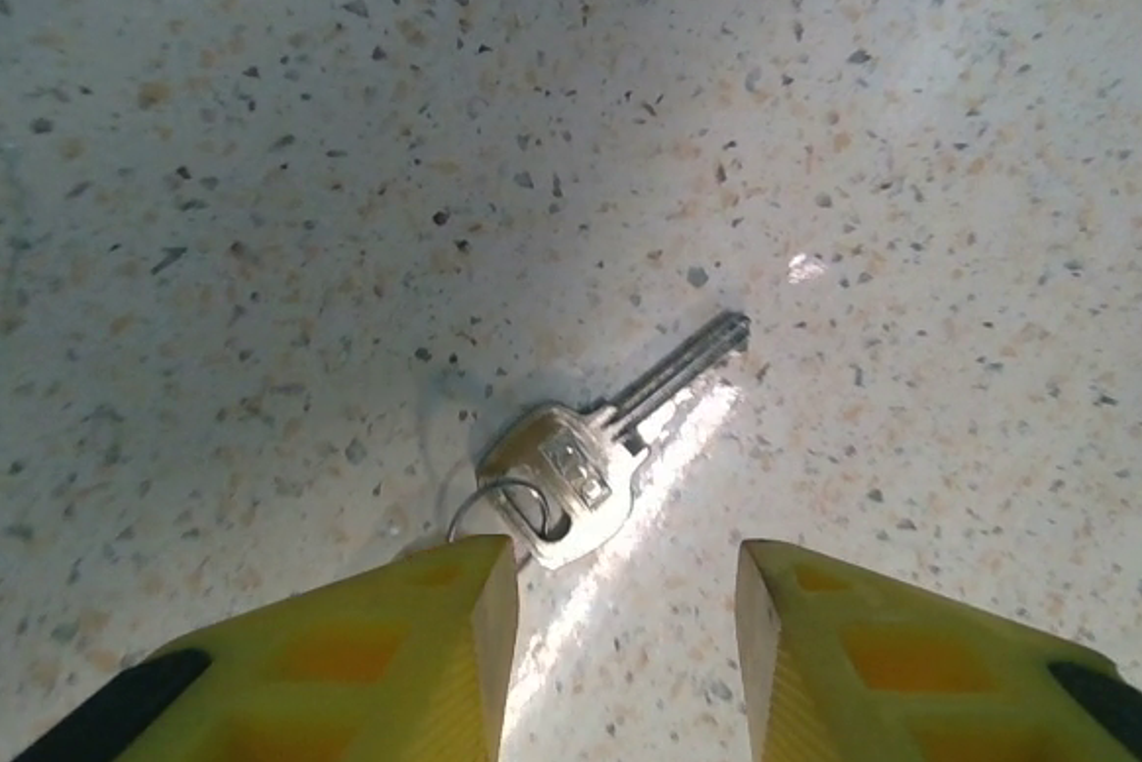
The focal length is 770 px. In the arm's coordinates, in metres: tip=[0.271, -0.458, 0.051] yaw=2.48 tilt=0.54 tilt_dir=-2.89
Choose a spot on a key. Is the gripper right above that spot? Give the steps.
Key: at (566, 454)
Spot straight below the gripper: (556, 494)
Error right in the picture ~ 0.001 m
Error up in the picture ~ 0.007 m
Picture right, in the arm's axes = (cos(yaw), sin(yaw)) = (cos(2.48), sin(2.48)) = (-0.789, 0.614)
Picture up, in the arm's axes = (-sin(yaw), cos(yaw)) = (-0.614, -0.789)
Move = error right * picture right + error up * picture up = 0.001 * (-0.789, 0.614) + 0.007 * (-0.614, -0.789) = (-0.005, -0.005) m
Target = tip + move = (0.271, -0.458) + (-0.005, -0.005) = (0.266, -0.463) m
Length of the move = sqrt((-0.005)**2 + (-0.005)**2) = 0.007 m
Lined up (within 0.02 m)? 0.007 < 0.02, so yes
